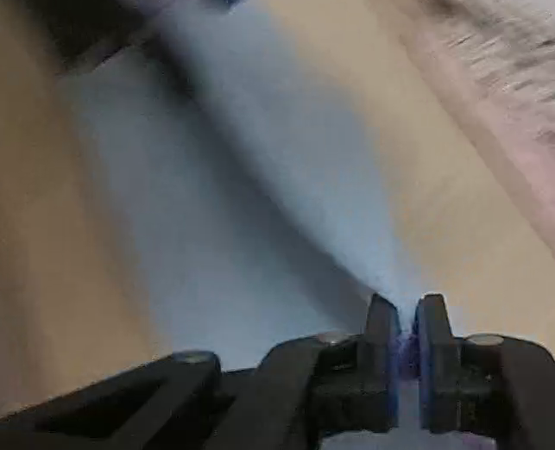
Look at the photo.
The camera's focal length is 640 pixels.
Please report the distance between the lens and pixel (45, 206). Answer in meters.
0.204m.

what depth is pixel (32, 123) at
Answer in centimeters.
22.3cm.

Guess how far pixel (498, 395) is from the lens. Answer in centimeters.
9.2cm.

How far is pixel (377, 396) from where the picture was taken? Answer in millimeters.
96mm.

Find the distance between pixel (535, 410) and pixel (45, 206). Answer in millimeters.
172mm.

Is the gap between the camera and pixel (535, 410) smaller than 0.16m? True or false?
True.

